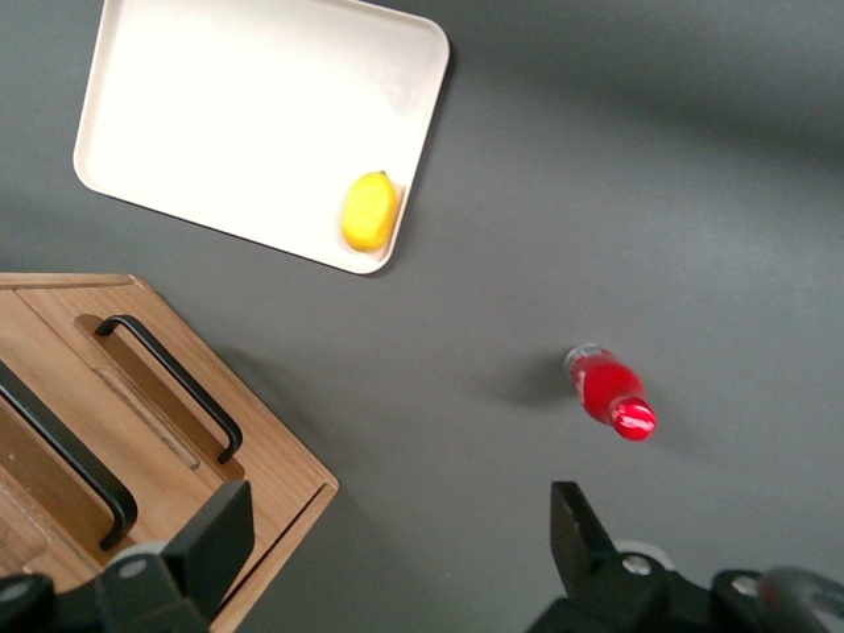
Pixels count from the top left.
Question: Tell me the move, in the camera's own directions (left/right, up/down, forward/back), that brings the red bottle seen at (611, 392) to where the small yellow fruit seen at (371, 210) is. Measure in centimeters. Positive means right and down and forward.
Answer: [-19.8, -16.4, +10.9]

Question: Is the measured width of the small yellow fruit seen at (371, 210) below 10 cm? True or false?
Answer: True.

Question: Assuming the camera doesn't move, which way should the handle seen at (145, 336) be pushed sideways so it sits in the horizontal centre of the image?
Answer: right

